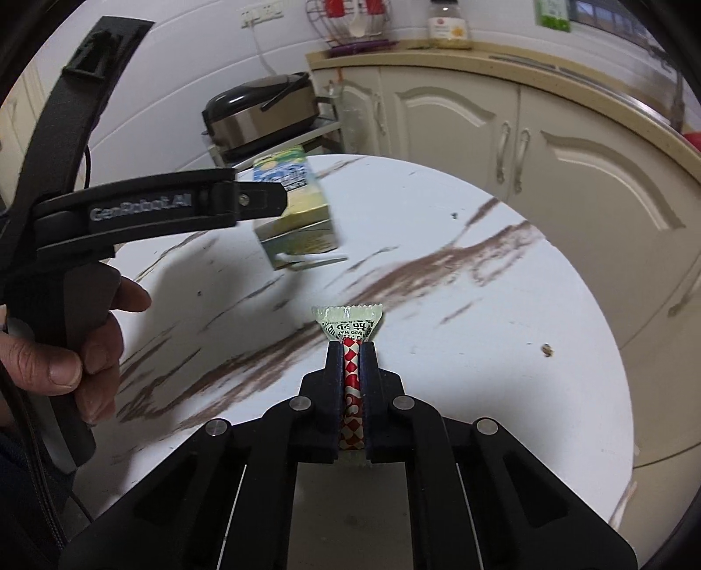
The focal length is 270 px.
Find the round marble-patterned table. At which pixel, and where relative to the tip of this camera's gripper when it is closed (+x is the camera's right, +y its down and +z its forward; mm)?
[504,333], offset (80, -11, -7)

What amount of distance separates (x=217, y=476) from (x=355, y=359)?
0.263 ft

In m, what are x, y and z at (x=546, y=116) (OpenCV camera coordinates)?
(0.343, -0.289, 0.302)

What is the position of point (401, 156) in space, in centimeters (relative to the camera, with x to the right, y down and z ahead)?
(16.4, -39.1, 75.0)

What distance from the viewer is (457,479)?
0.152 feet

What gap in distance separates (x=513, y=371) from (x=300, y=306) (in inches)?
4.86

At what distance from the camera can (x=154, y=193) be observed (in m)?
0.076

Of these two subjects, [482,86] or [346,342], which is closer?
[346,342]

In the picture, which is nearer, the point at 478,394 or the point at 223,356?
the point at 478,394

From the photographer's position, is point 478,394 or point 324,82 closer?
point 478,394

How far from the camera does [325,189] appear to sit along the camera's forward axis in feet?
0.791

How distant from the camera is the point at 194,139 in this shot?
0.794 m

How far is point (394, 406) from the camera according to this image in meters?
0.075

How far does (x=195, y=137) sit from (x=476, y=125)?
93.6cm

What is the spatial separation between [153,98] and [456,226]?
1.073 m

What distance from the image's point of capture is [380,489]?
0.090m

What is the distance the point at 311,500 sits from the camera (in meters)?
0.090

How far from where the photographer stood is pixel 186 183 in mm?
82

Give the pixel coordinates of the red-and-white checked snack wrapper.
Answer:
(354, 350)
